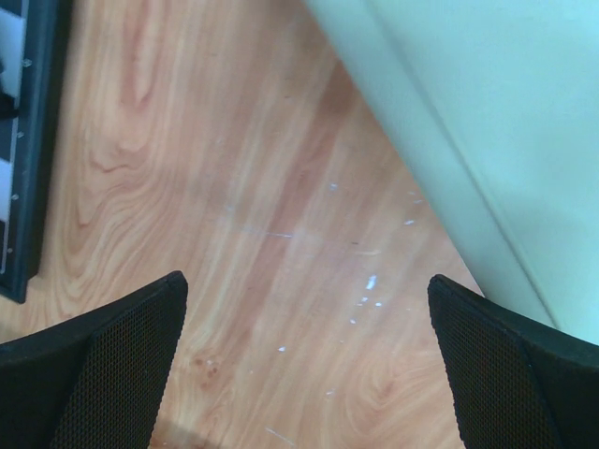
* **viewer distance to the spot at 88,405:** 0.084 metres
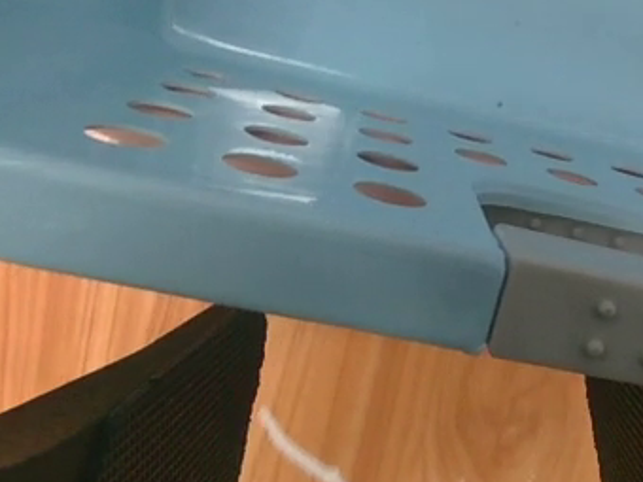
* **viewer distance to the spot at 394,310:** 0.083 metres
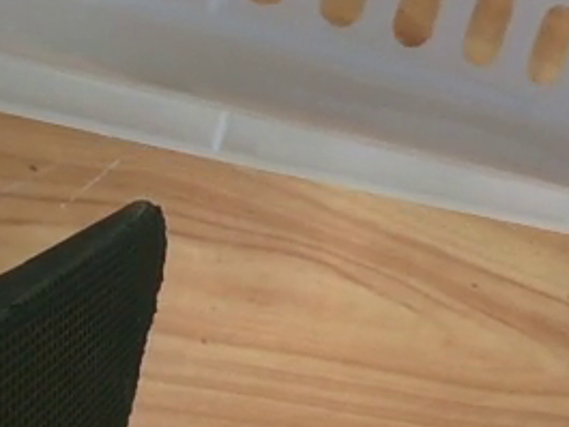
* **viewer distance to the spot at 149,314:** 0.151 metres
